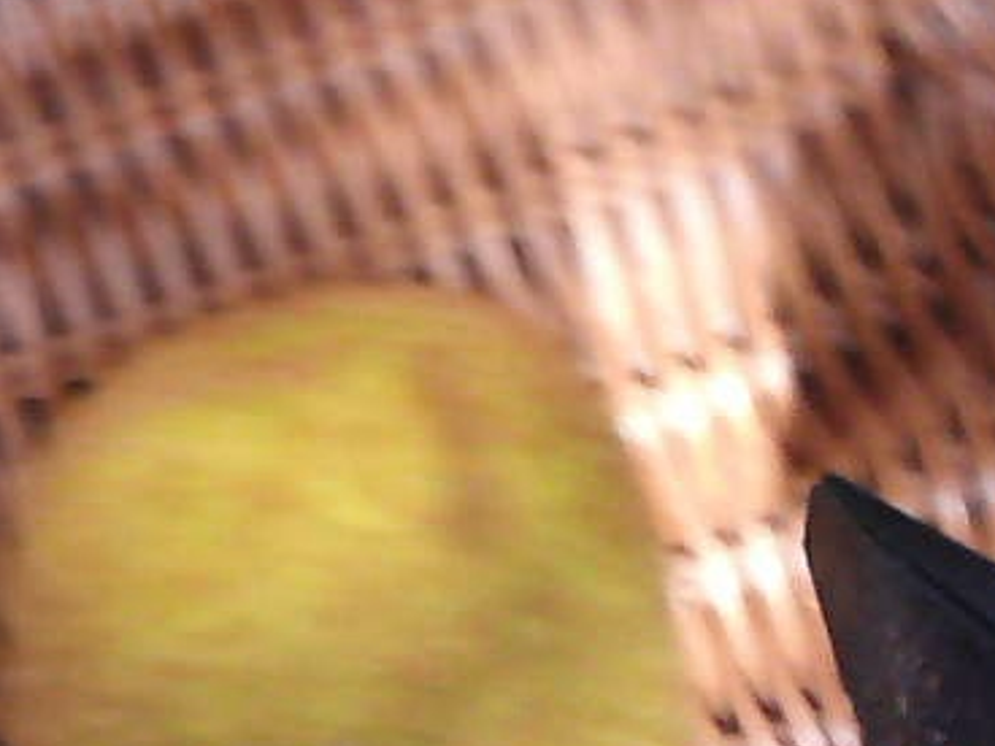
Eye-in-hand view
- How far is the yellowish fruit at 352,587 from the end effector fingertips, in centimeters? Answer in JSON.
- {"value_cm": 3.7}
